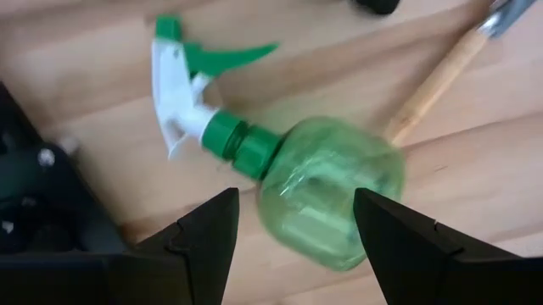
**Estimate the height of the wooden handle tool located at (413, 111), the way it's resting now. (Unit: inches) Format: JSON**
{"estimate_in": 0.9}

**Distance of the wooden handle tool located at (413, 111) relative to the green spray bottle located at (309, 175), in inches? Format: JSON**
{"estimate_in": 3.8}

